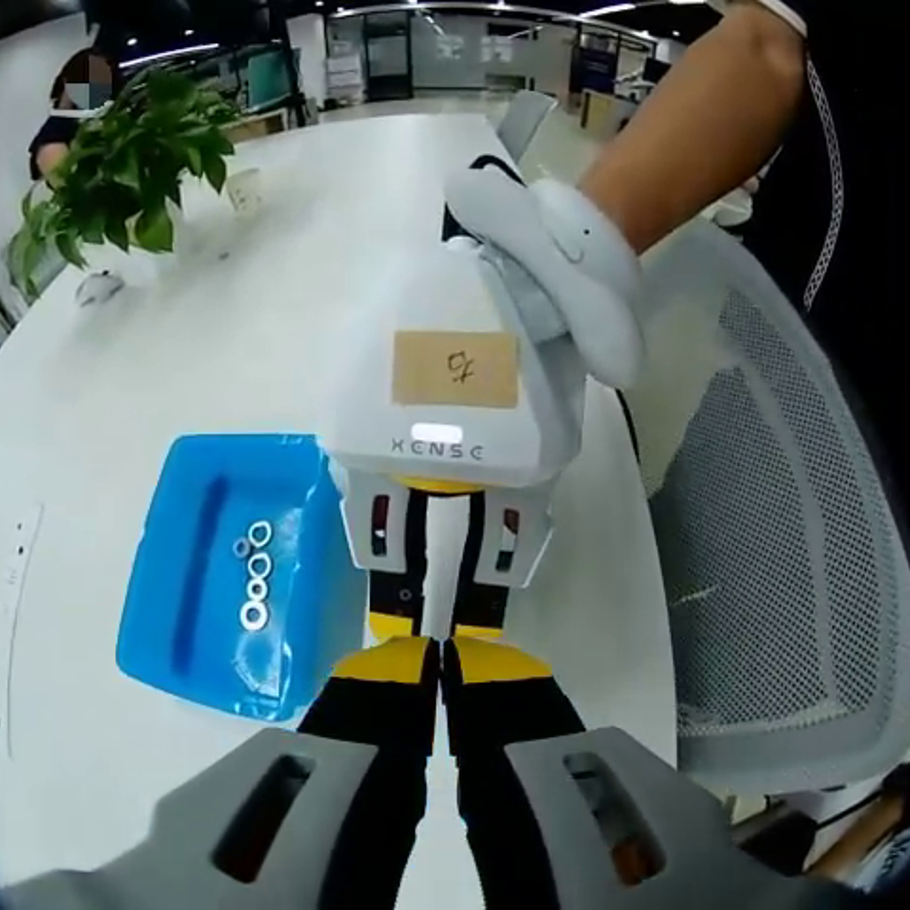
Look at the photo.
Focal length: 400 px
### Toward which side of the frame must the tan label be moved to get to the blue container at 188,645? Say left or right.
left

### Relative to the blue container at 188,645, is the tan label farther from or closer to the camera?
closer

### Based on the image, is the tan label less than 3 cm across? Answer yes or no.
Yes

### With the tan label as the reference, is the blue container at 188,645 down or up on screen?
down

